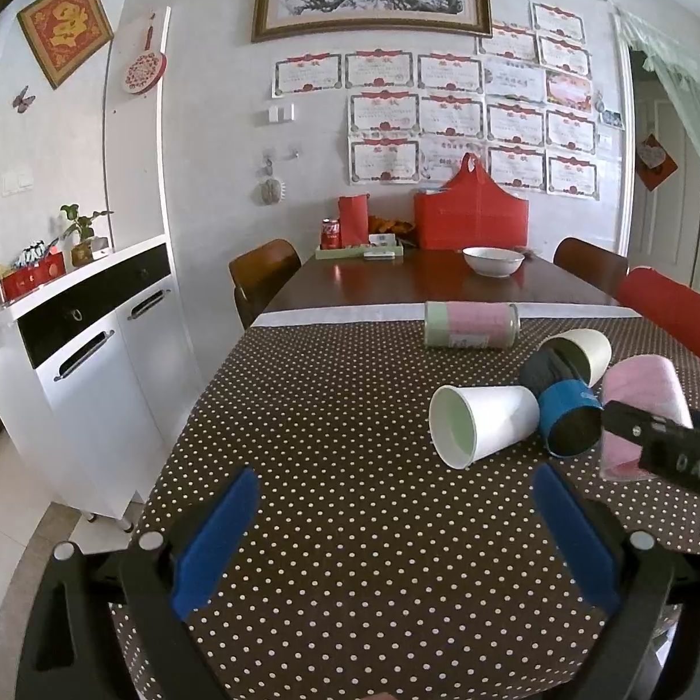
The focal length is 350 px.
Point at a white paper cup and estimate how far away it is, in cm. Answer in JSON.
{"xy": [480, 424], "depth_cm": 27.5}
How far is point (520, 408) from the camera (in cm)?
30.4
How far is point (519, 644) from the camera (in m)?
0.162
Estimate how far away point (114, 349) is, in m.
0.949
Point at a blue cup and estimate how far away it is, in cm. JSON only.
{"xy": [569, 418], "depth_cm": 30.7}
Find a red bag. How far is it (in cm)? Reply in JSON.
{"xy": [472, 211], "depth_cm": 114.4}
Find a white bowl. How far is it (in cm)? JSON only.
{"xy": [493, 260], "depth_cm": 85.0}
